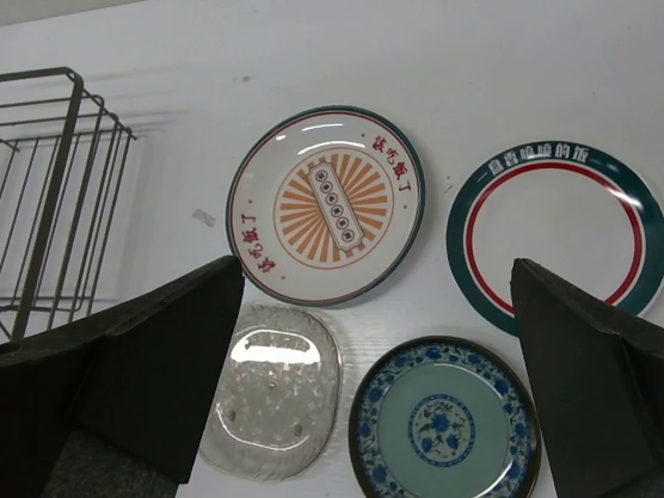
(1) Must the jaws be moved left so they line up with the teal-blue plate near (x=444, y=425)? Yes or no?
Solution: No
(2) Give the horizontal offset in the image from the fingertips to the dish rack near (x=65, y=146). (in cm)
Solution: Roughly 29.3 cm left for the dish rack near (x=65, y=146).
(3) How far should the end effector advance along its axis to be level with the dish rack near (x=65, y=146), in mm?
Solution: 230 mm in the pointing direction.
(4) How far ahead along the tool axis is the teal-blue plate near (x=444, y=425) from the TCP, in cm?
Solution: It's 2.7 cm.
